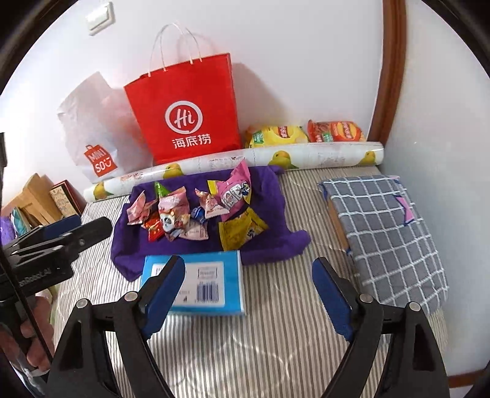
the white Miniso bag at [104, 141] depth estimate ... 32.9 centimeters.
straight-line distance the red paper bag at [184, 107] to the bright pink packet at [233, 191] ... 21.0 centimeters.
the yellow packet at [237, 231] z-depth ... 30.0 centimeters.
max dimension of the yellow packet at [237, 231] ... 8.0 centimeters.
